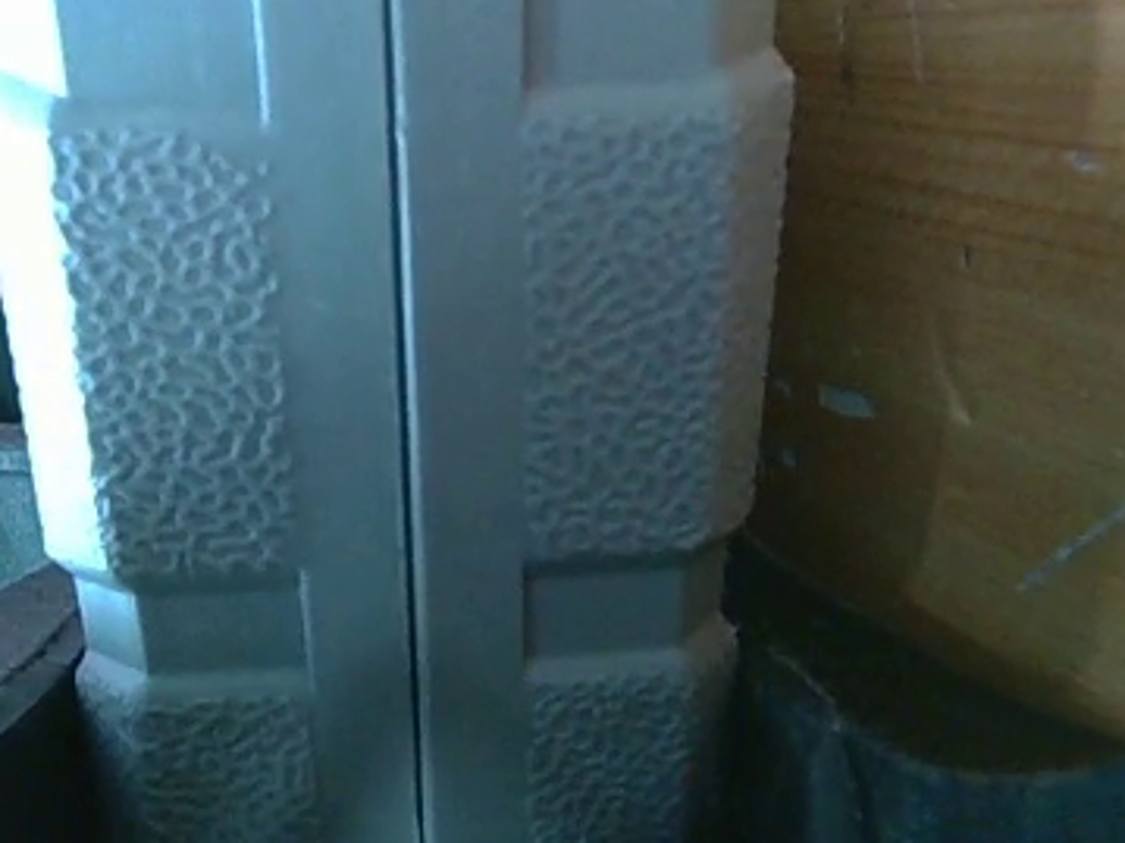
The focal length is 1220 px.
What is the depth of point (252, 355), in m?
0.072
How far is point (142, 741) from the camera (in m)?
0.082
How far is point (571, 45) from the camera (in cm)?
6.9
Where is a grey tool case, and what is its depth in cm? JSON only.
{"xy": [383, 242], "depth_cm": 7.0}
